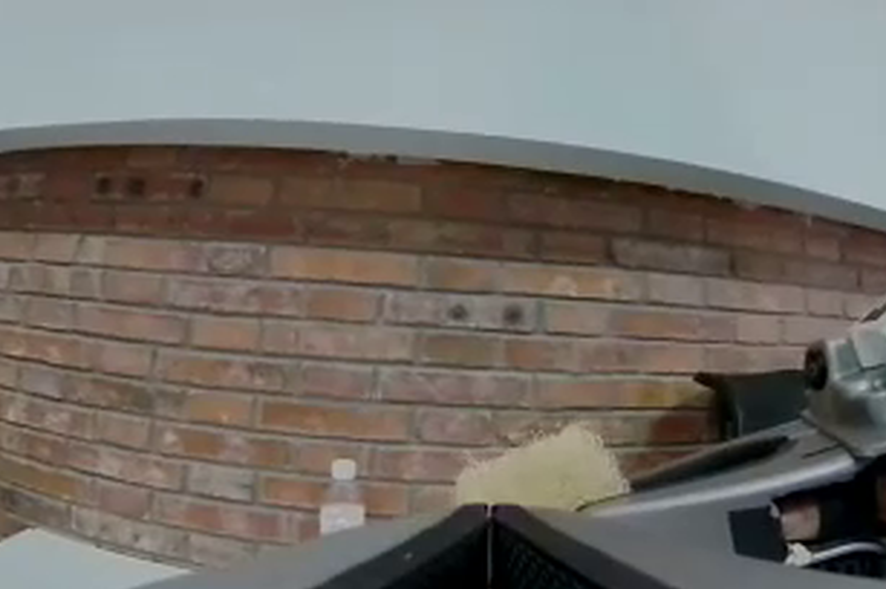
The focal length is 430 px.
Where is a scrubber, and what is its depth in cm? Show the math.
Pixel: (544, 466)
Edge pixels: (460, 504), (614, 453)
Span in pixels = sqrt((614 - 460)**2 + (504 - 453)**2) = 162 px
Actual span ~ 6.5 cm
Depth = focal length * actual span / span in pixels = 430 * 6.5 / 162 = 17.3 cm
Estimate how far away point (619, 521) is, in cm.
14.1
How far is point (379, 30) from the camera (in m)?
0.544
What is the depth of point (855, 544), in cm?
10.1
